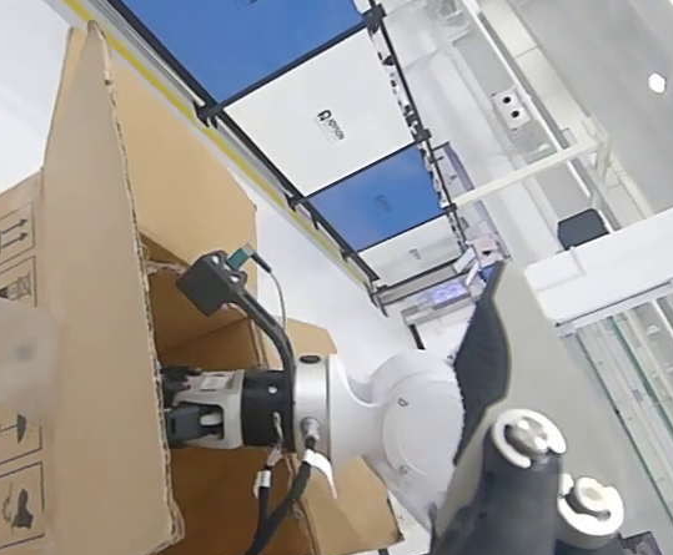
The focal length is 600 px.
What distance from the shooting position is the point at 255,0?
9.015ft

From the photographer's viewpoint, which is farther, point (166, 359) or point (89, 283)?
point (166, 359)

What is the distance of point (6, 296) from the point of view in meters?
0.29

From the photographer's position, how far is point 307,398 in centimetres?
41.6

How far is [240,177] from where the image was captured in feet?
11.55

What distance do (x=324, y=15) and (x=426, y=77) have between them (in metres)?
4.22

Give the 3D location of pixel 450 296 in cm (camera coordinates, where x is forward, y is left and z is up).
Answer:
(608.1, -105.8, -16.9)

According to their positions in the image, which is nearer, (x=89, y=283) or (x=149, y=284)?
(x=89, y=283)

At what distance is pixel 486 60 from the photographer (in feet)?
22.80

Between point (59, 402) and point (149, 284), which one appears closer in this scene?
point (59, 402)

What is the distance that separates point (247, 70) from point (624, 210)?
4909 millimetres

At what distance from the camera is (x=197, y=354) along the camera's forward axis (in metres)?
0.59

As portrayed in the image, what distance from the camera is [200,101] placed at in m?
3.20

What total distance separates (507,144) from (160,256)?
6.86m

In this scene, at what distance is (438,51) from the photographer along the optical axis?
6985mm

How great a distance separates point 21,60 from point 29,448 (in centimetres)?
190.5

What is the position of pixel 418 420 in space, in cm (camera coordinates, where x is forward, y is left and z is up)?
(39.9, -5.0, -8.9)

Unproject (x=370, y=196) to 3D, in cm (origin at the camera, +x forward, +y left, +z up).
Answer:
(468.8, -25.4, 62.3)

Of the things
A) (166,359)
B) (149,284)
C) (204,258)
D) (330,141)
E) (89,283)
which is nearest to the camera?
(89,283)

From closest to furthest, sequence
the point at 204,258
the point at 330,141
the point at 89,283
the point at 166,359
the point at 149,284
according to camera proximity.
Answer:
the point at 89,283 < the point at 204,258 < the point at 149,284 < the point at 166,359 < the point at 330,141

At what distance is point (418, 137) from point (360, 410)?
12.986 ft

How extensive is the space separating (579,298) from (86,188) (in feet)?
18.85

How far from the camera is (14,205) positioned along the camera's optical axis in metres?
0.31
